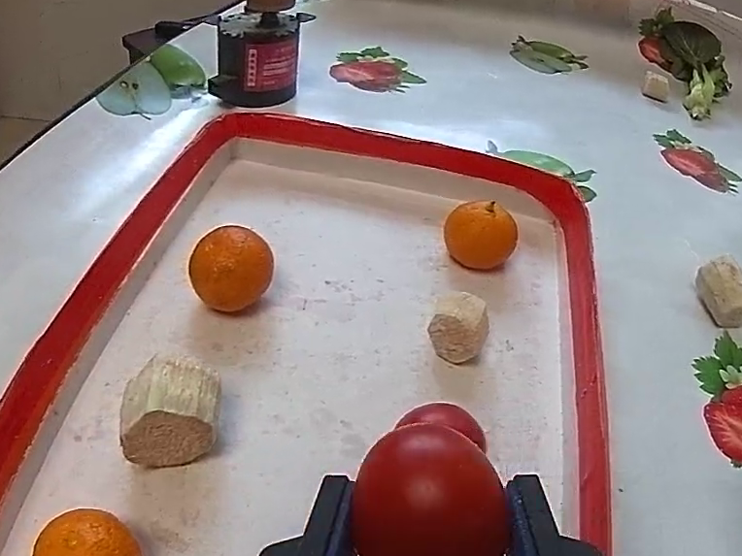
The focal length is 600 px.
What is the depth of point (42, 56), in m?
1.45
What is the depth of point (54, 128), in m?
0.29
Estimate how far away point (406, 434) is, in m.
0.11
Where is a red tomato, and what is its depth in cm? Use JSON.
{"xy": [428, 501], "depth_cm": 10.3}
